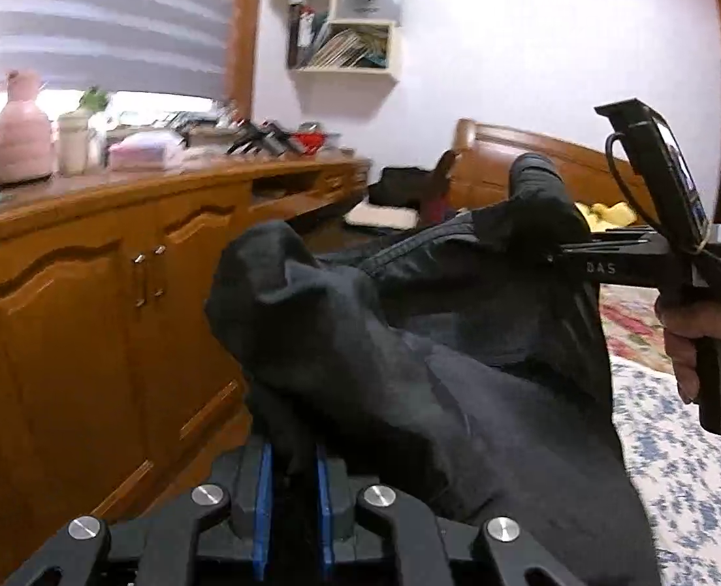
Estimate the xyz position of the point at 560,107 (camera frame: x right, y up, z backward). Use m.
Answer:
(1.040, 0.933, -1.706)

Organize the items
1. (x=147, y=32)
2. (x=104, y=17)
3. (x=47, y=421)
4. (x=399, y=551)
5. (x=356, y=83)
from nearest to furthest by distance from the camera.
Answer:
(x=399, y=551) < (x=47, y=421) < (x=104, y=17) < (x=147, y=32) < (x=356, y=83)

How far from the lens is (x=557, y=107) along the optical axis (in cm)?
171.1

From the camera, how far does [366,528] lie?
0.249 ft

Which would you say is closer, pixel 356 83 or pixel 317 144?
pixel 317 144

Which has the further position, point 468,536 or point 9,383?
point 9,383

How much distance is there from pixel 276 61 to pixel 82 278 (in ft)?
5.27

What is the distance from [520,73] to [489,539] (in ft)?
7.08

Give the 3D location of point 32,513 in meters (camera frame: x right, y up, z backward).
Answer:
(-0.543, -0.374, -0.437)

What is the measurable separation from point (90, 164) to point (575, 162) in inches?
77.32

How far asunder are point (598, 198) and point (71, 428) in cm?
213.9

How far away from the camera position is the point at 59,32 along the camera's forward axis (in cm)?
63.9

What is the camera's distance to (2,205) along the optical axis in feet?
1.26

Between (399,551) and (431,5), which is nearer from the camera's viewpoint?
(399,551)

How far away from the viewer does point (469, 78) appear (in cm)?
178.3

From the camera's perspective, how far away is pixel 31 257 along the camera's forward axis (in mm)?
403

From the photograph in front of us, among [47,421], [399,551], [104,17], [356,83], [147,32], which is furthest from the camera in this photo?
[356,83]

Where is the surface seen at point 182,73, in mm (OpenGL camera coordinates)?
(-589, 792, -1171)

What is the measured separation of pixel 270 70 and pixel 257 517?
6.450 feet

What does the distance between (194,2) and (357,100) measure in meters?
1.03

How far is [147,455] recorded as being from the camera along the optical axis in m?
0.75

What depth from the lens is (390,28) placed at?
1.62m

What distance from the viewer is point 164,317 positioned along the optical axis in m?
0.73
